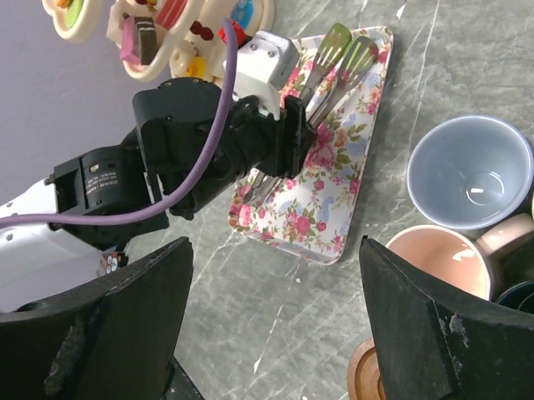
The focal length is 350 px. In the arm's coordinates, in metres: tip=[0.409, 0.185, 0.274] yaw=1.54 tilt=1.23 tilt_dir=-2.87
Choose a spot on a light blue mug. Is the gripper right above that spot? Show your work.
Light blue mug: pixel (471, 168)
Where the gripper would land: (451, 269)
Gap right in the image ≈ 0.037 m
Gap up in the image ≈ 0.084 m
Image right, in the arm's axes = (cos(yaw), sin(yaw)) = (cos(1.54), sin(1.54)) = (0.031, 1.000)
Image up, in the arm's axes = (-sin(yaw), cos(yaw)) = (-1.000, 0.031)
Move = gap right · image right + gap up · image up = 0.037 · (0.031, 1.000) + 0.084 · (-1.000, 0.031) = (-0.083, 0.040) m
New position = tip + move = (0.409, 0.185) + (-0.083, 0.040) = (0.326, 0.225) m
Distance to move = √((-0.083)² + 0.040²) = 0.092 m
Lined up (within 0.02 m)? 0.092 ≥ 0.02, so no
